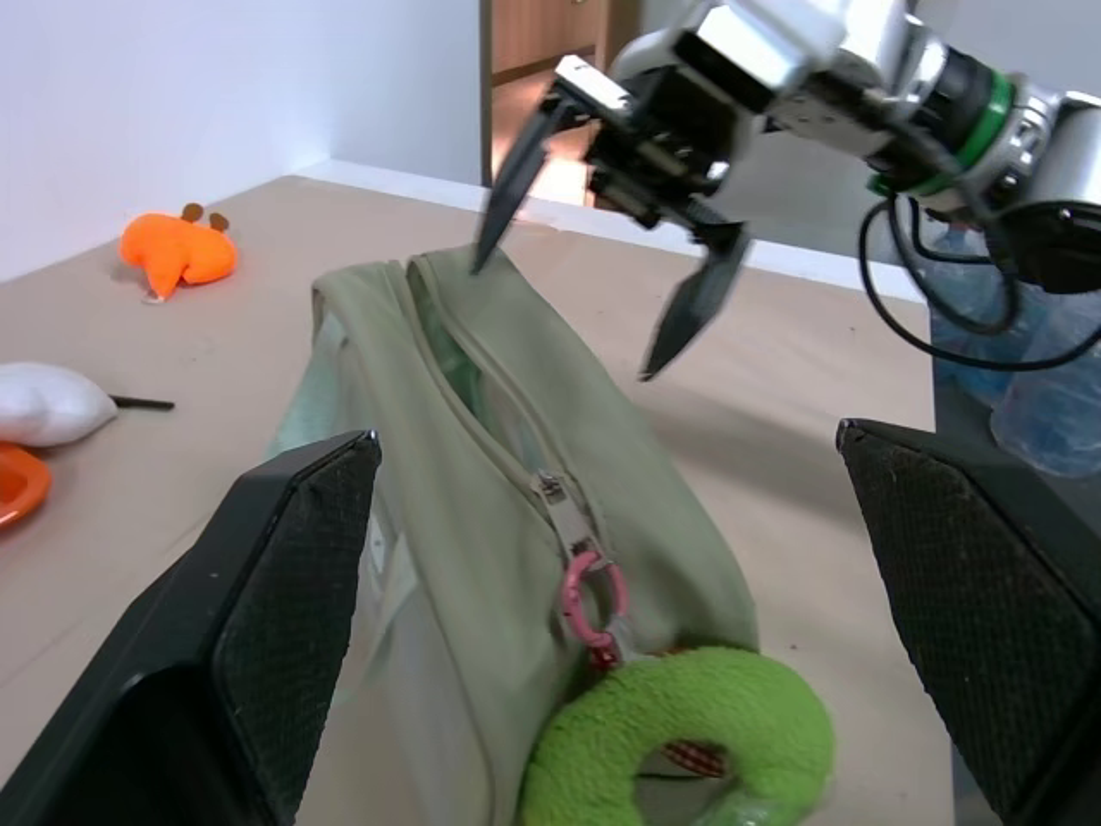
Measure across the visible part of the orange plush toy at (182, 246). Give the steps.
True span ≈ 8.2 cm
Edges: (133, 264), (224, 231)
Apparent span = sqrt((224 - 133)^2 + (264 - 231)^2) = 97 px
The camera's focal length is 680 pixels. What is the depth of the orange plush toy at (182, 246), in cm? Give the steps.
Depth = focal length * true span / apparent span = 680 * 8.2 / 97 = 57.5 cm
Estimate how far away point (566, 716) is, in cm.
19.1
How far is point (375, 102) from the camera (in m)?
0.954
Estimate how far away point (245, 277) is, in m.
0.610
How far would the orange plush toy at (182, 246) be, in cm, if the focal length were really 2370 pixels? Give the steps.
Depth = focal length * true span / apparent span = 2370 * 8.2 / 97 = 200.4 cm
